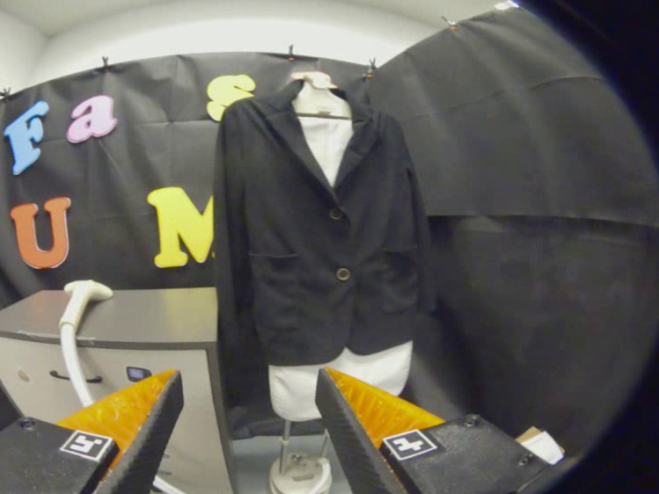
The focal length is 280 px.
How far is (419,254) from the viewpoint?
0.603 meters

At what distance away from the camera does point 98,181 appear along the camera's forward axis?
0.699m

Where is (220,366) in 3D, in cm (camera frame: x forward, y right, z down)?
(40.6, -17.1, 23.1)

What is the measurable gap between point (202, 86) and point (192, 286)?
0.857m

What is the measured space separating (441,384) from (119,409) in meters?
1.077

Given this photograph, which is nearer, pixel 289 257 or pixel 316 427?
pixel 289 257

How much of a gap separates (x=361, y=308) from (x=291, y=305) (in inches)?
5.54

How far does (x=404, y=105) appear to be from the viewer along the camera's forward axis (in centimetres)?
90.3

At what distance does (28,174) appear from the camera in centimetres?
54.9

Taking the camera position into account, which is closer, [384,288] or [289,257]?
[289,257]

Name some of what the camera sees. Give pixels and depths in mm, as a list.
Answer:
- grey cabinet [159,316]: 437 mm
- white mannequin [296,390]: 491 mm

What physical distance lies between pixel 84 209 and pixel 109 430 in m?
0.998

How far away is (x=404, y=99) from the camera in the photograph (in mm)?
890

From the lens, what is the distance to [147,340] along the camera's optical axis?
0.335 m

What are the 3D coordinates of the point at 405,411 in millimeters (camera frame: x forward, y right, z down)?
(101, 39, 80)

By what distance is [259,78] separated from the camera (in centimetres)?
89.6

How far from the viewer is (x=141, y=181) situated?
768 millimetres

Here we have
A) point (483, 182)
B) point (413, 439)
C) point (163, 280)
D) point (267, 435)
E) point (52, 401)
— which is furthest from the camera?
point (267, 435)
